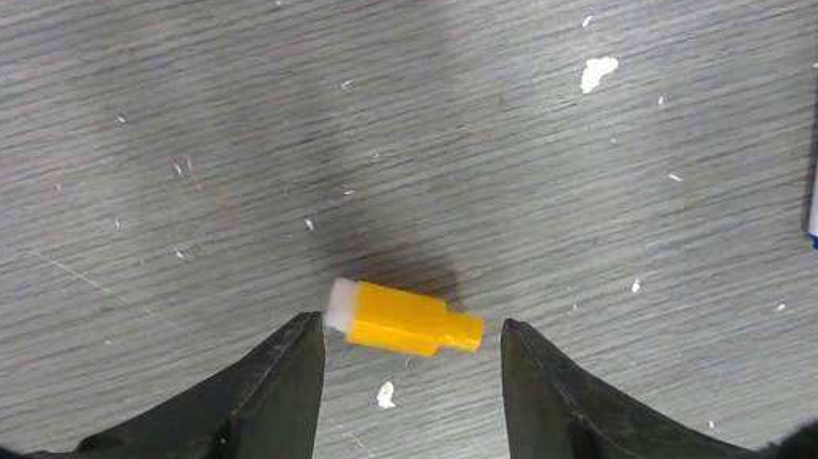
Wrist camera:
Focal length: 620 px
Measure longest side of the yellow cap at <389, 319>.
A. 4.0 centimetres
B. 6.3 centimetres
A.
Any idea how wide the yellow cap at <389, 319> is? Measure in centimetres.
1.5 centimetres.
